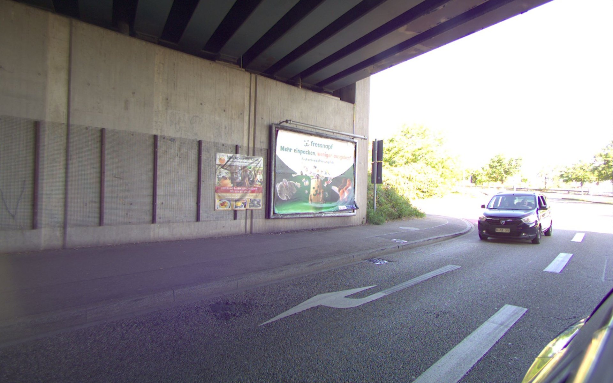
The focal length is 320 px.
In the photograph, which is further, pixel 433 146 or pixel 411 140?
pixel 411 140

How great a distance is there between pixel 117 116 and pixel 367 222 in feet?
29.4

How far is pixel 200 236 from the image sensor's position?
8.09 m

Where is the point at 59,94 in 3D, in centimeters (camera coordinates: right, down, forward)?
(-482, -177, 629)

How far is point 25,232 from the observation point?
19.5 feet

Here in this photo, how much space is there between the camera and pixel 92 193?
21.7 feet

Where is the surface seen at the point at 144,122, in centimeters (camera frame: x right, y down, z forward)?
(-361, -144, 726)

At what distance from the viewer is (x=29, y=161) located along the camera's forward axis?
5969 mm

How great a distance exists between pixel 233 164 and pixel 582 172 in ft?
227

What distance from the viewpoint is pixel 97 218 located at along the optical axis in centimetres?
667

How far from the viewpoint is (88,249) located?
6.29 metres

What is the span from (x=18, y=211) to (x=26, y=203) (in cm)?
19

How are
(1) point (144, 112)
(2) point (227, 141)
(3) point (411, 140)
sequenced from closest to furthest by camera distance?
(1) point (144, 112), (2) point (227, 141), (3) point (411, 140)

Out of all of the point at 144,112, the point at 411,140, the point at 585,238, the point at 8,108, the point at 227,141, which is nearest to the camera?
the point at 8,108

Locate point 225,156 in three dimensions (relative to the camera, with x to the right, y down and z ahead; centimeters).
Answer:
(-207, -80, 854)

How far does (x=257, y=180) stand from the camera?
9182mm

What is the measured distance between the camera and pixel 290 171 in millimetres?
9808

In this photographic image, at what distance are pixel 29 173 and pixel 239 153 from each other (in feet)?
14.6

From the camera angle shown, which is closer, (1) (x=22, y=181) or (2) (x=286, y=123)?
(1) (x=22, y=181)

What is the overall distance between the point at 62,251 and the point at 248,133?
5051mm

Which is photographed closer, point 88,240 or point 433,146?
point 88,240

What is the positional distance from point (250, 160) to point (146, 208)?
299 centimetres

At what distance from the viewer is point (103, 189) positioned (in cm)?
669
